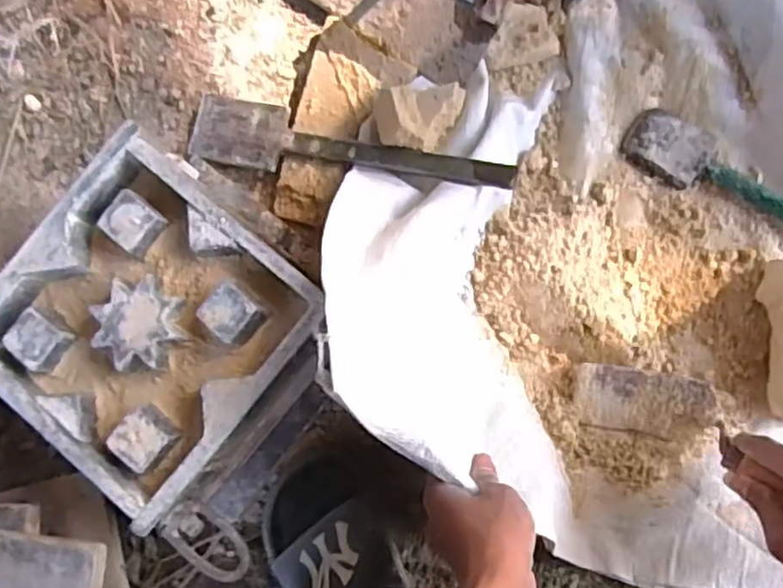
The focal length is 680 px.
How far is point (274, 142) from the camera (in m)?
0.62
